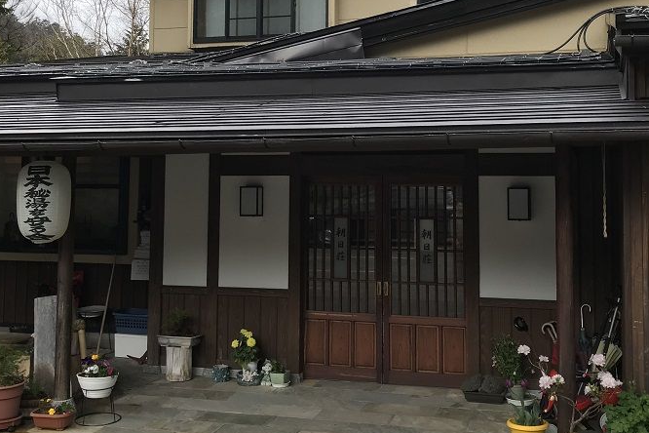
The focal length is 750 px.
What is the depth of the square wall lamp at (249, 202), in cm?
923.4
